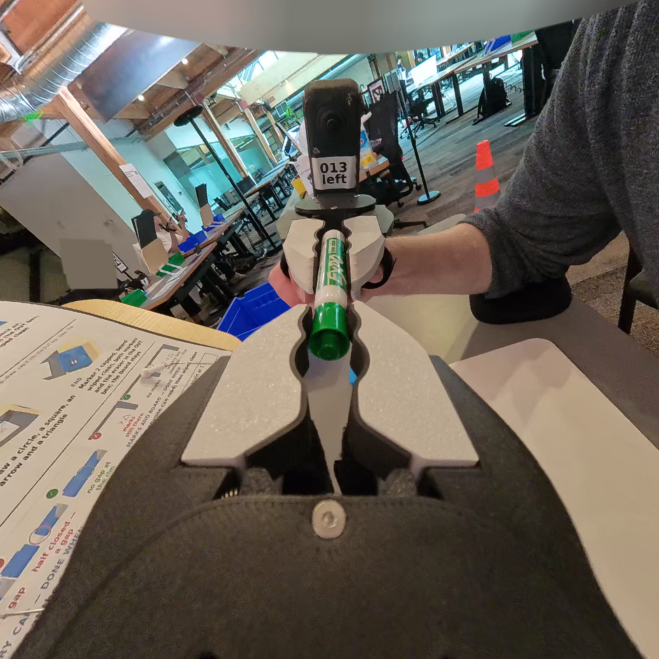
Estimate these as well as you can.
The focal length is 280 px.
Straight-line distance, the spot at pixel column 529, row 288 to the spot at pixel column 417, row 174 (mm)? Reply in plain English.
Straight-line distance, the spot at pixel column 529, row 288 to the spot at pixel column 417, row 174: 3954mm.
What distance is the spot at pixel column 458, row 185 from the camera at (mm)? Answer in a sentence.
The distance from the camera to the spot at pixel column 458, row 185 is 2838mm.
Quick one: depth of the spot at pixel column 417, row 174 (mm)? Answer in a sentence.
The spot at pixel column 417, row 174 appears at a camera distance of 3687mm.
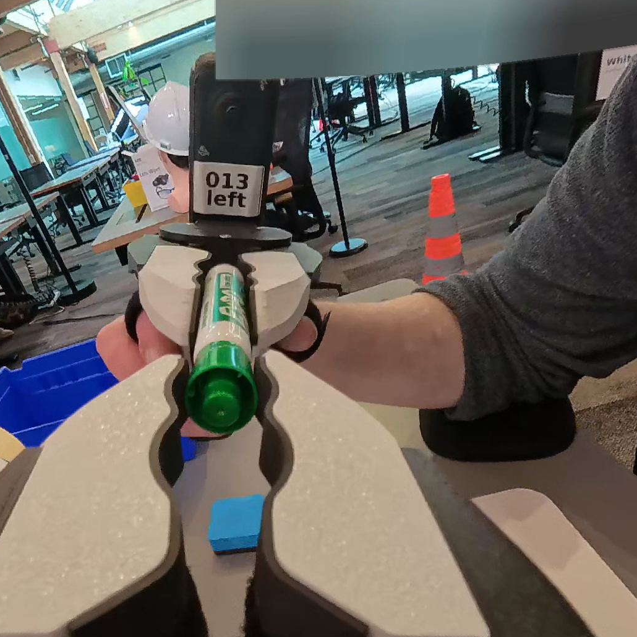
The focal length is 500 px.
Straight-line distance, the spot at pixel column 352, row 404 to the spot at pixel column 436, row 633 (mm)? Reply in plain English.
Straight-line distance, the spot at pixel column 352, row 404 to the spot at pixel column 436, row 633: 51mm.
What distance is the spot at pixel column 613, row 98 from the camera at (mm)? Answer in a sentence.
The distance from the camera to the spot at pixel column 613, row 98 is 371mm.
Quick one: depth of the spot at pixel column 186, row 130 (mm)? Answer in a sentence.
The spot at pixel column 186, row 130 appears at a camera distance of 1654mm.
